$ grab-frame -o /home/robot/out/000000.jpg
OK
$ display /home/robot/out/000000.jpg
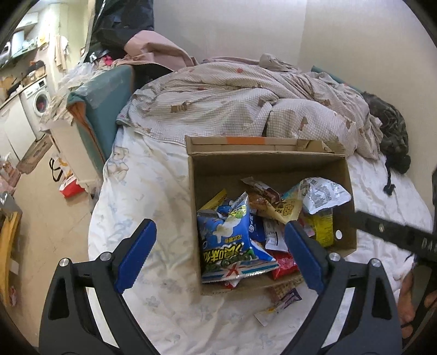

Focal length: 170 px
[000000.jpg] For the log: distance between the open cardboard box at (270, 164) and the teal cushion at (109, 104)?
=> approximately 50.4 cm
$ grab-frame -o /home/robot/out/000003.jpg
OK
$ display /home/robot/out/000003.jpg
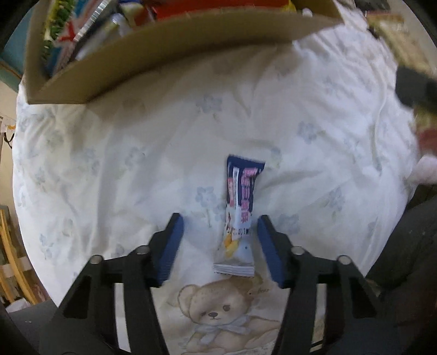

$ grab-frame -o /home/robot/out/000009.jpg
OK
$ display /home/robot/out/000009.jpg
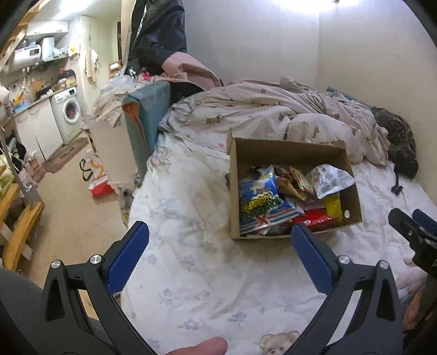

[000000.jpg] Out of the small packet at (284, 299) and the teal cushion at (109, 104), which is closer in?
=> the small packet
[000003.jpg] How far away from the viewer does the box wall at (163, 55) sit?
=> approximately 11.7 cm
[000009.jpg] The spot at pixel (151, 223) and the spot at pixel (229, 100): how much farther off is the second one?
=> approximately 37.4 cm
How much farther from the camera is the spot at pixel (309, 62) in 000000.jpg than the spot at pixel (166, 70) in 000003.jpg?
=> 111.1 cm
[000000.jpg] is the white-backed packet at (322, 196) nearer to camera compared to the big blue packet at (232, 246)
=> nope
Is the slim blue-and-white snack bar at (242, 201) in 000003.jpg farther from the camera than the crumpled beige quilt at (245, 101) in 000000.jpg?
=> nope
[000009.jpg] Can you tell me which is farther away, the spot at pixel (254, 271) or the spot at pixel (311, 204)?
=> the spot at pixel (311, 204)
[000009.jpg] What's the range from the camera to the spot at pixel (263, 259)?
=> approximately 28.6 cm
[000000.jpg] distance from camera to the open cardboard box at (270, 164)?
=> approximately 27.1 cm
